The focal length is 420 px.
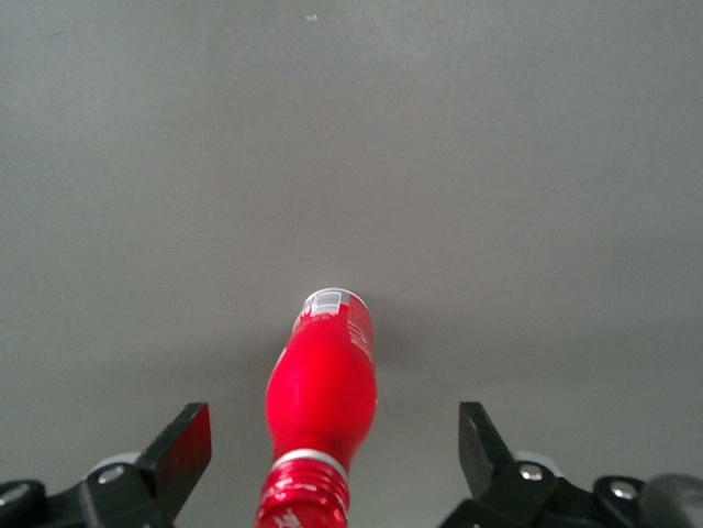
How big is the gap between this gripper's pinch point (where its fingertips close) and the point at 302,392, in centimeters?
2.0

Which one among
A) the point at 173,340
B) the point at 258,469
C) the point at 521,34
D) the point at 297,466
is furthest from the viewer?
the point at 258,469

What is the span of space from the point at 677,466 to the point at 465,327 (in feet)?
0.708

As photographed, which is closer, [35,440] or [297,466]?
[297,466]

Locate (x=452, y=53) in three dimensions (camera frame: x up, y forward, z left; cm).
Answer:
(13.6, 27.1, -6.1)

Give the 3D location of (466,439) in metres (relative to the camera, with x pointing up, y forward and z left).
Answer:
(-0.052, 0.126, -0.033)

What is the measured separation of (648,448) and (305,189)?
335 millimetres

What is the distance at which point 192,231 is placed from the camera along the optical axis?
0.290 meters

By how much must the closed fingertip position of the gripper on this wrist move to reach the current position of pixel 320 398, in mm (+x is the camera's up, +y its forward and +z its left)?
(0, 12, 5)

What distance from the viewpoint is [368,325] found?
0.921 feet

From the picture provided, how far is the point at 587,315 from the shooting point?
309mm

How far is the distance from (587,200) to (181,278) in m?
0.288

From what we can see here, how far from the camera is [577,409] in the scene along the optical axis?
1.067 feet

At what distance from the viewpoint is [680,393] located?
32.4 cm

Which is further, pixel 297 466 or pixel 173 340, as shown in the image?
pixel 173 340

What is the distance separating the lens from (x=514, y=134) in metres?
0.282

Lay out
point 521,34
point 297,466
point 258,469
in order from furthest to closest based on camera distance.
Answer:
point 258,469 > point 521,34 > point 297,466

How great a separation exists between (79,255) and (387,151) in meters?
0.224

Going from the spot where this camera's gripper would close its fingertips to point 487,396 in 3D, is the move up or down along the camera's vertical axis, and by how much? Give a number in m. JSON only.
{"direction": "down", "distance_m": 0.047}

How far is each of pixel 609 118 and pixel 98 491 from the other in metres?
0.330

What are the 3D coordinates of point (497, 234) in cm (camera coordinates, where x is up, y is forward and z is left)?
(2.1, 29.6, -9.8)

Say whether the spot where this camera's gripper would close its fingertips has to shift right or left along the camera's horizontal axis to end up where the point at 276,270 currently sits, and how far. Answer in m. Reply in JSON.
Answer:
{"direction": "left", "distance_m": 0.046}

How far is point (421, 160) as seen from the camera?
0.931 feet

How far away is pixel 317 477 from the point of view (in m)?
0.128

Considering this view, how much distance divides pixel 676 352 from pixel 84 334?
0.439 m

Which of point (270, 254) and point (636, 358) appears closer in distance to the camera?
point (270, 254)

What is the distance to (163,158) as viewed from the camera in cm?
28.0
